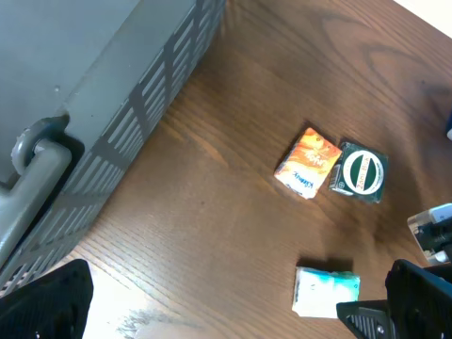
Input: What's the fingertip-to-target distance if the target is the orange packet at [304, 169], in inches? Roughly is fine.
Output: Around 11 in.
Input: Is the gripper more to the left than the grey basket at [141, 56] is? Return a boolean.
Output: False
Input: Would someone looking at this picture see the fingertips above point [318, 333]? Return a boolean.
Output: True.
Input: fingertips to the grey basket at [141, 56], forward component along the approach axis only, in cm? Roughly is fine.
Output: Around 12 cm.
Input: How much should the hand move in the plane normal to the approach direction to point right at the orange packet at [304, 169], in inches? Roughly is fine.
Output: 3 in to the right, 4 in down.
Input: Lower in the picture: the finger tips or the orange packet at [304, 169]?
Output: The finger tips.
